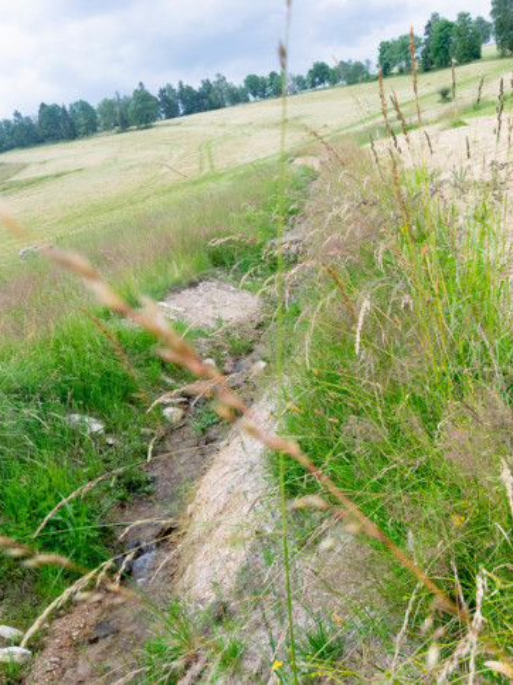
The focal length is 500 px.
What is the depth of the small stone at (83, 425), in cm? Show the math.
Opposite edges: (66, 418), (104, 429)
True span ≈ 31.1 cm
Span in the image = √((104 - 66)² + (429 - 418)²) = 40 px
Depth = focal length × true span / span in the image = 500 × 31.1 / 40 = 388.8 cm
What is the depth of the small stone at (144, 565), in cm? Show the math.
Opposite edges: (153, 549), (140, 586)
True span ≈ 22.2 cm
Span in the image = √((153 - 140)² + (586 - 549)²) = 39 px
Depth = focal length × true span / span in the image = 500 × 22.2 / 39 = 284.6 cm
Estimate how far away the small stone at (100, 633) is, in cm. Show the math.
Opposite edges: (87, 643), (116, 628)
True span ≈ 16.2 cm
Span in the image = √((116 - 87)² + (643 - 628)²) = 33 px
Depth = focal length × true span / span in the image = 500 × 16.2 / 33 = 245.5 cm
